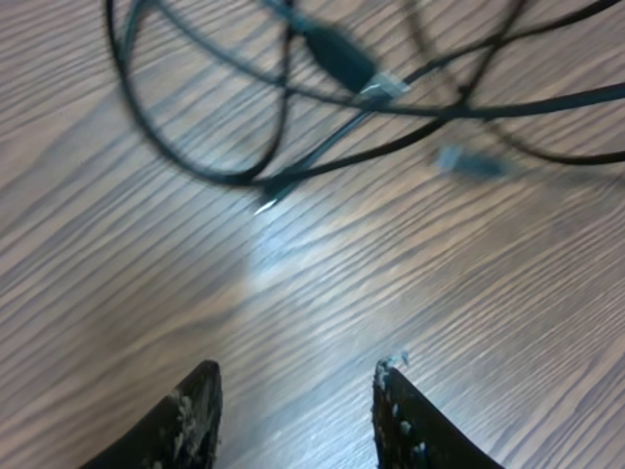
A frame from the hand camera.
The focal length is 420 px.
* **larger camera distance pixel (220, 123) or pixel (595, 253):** Pixel (595, 253).
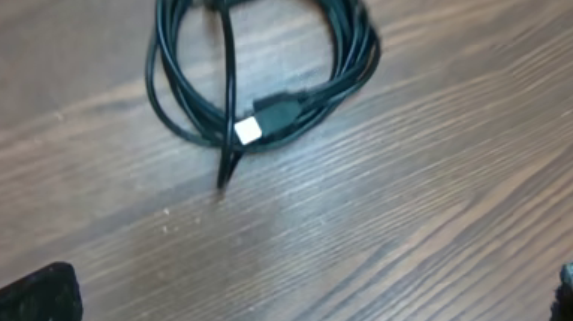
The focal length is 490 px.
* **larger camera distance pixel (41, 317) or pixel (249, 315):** Pixel (249, 315).
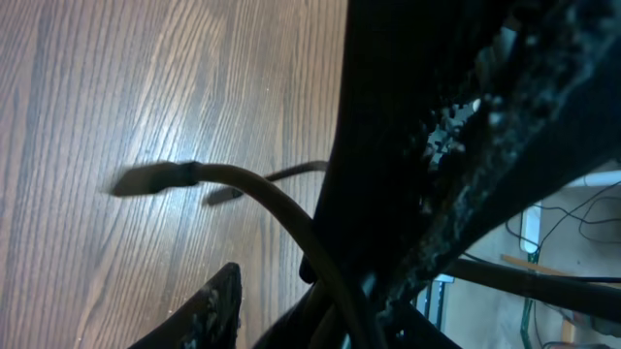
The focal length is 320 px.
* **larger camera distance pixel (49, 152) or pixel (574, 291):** Pixel (49, 152).
